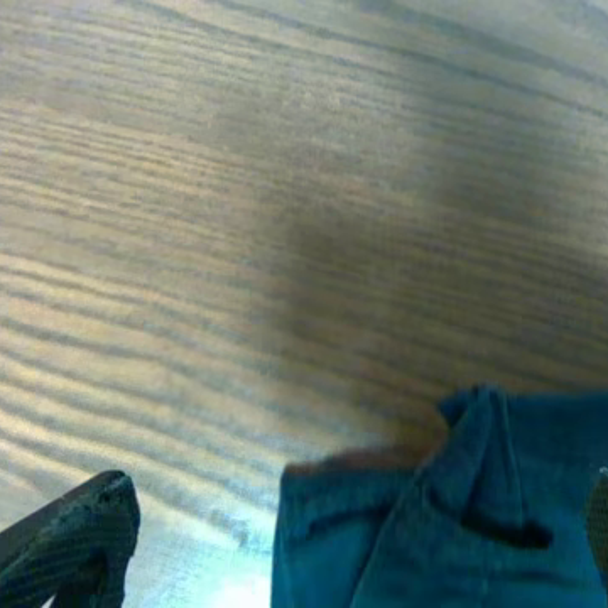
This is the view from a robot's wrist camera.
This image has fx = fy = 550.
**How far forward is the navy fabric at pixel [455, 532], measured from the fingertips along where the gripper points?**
I'd say 6.2 cm.

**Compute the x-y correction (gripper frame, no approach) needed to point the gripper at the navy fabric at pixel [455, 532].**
The gripper should go 3.2 cm to the right and 7.9 cm down.

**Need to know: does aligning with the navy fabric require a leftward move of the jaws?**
Nope

